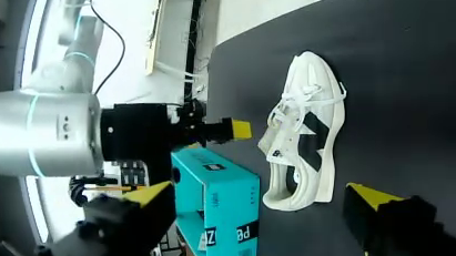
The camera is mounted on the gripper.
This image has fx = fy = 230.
Suppose the shoe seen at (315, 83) gets flicked horizontally so it leaves the picture as soon as possible. Does it go left or right?

Right.

Which side of the image centre is crowded by the shoe, left or right?

Right.

